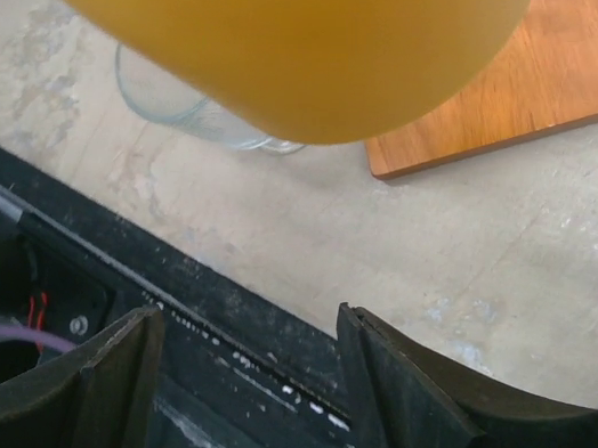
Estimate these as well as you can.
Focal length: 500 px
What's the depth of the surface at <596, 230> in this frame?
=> 24.2 centimeters
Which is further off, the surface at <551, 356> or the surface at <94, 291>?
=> the surface at <94, 291>
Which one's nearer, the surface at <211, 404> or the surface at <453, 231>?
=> the surface at <453, 231>
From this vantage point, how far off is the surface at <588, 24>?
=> 23.2 centimeters
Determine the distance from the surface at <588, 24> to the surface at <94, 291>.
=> 34.0 centimeters
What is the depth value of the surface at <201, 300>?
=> 32.8 centimeters
